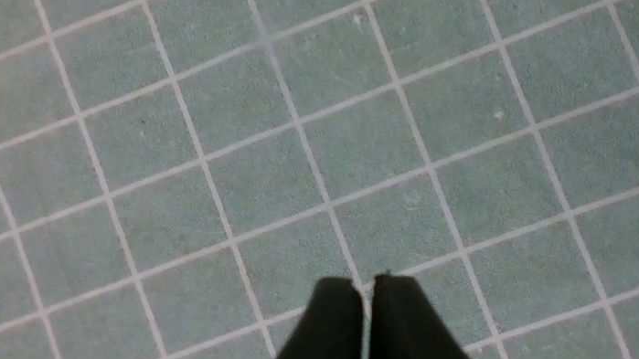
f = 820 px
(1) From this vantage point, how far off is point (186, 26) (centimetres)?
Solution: 37.0cm
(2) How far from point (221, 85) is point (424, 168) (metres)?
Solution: 0.098m
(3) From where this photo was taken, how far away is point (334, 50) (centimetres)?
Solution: 35.9cm
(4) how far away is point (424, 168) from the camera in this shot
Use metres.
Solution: 0.354m
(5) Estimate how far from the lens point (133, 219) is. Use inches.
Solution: 14.8in
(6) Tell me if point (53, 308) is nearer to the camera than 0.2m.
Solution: nope
